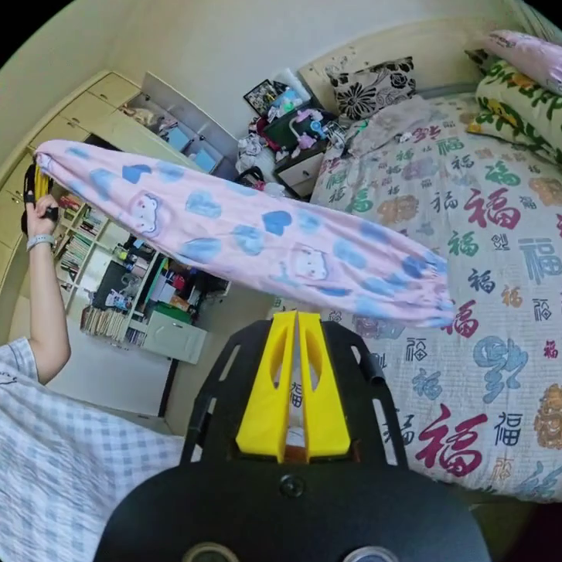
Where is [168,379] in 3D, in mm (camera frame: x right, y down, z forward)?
(-1428, 1160, 2336)

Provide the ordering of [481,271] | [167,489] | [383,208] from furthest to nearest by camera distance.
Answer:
[383,208] → [481,271] → [167,489]

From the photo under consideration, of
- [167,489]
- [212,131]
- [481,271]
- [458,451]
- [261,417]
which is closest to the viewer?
[167,489]

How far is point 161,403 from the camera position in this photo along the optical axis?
7.233 feet

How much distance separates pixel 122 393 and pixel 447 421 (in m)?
2.86

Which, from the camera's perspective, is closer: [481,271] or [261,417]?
[261,417]

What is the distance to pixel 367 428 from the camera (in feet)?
0.17

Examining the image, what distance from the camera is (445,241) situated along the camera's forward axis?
0.56 metres

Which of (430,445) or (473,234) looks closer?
(430,445)

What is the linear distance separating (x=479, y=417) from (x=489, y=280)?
351 millimetres

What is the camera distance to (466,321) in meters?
0.42

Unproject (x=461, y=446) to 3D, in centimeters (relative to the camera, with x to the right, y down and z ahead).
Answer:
(39.9, 34.7, 27.7)

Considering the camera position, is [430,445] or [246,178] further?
[246,178]

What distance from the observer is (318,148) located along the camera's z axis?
1.48 m

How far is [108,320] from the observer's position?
1.56 meters

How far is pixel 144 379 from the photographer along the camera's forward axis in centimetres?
210.6

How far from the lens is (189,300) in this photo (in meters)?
2.42

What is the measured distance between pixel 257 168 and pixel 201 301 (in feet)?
5.70

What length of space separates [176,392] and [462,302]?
108.12 inches

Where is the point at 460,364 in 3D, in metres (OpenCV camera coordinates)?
(0.428, 0.182, 0.380)

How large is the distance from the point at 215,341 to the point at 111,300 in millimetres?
1140

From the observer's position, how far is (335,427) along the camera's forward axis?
56 millimetres

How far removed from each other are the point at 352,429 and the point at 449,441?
52.9 cm
